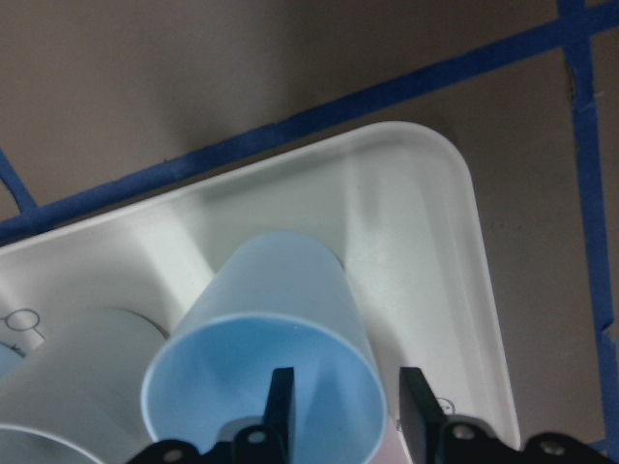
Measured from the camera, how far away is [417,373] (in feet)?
0.494

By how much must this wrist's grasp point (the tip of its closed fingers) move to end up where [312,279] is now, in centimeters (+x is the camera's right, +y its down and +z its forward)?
(-1.2, -4.1, 0.3)

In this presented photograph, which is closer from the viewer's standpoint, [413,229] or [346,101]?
[346,101]

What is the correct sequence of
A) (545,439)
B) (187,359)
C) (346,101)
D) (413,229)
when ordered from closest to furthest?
(545,439)
(187,359)
(346,101)
(413,229)

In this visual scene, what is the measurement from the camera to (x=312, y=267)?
175 millimetres

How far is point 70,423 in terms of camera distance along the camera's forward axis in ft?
0.498

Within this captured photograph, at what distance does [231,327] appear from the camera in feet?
0.627

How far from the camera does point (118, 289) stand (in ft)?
0.711

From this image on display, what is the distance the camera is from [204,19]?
0.557ft

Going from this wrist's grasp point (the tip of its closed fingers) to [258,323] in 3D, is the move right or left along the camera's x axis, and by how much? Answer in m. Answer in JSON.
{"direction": "left", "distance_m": 0.037}

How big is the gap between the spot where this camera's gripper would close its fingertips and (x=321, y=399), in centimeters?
1.7

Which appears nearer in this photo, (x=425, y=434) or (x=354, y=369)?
(x=425, y=434)

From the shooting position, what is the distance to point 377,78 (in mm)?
179

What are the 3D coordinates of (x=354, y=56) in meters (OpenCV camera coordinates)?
(0.016, -0.069, 0.175)

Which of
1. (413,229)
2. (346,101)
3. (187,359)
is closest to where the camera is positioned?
(187,359)

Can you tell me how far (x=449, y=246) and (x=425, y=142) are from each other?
0.052m

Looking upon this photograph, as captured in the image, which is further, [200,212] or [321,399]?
[200,212]

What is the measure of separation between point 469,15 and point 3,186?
20.8 centimetres

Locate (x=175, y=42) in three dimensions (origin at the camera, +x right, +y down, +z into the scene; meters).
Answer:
(-0.054, -0.073, 0.173)

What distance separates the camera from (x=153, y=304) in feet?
0.723

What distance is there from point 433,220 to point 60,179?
16.7cm

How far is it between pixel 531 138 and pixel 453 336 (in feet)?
0.341

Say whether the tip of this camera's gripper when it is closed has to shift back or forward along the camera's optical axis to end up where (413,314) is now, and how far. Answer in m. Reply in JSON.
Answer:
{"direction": "forward", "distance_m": 0.063}

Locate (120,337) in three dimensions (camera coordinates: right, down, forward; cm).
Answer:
(-8.7, 4.8, 20.1)

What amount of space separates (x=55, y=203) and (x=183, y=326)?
10.7 cm

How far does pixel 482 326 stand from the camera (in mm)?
225

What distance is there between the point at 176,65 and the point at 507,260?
0.171m
